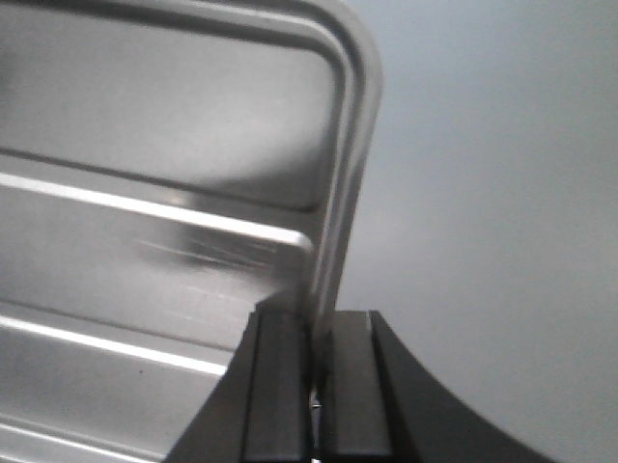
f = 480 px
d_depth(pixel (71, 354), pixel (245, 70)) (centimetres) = 2.3
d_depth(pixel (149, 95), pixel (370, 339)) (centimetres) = 2.5
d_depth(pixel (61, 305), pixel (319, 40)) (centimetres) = 2.6
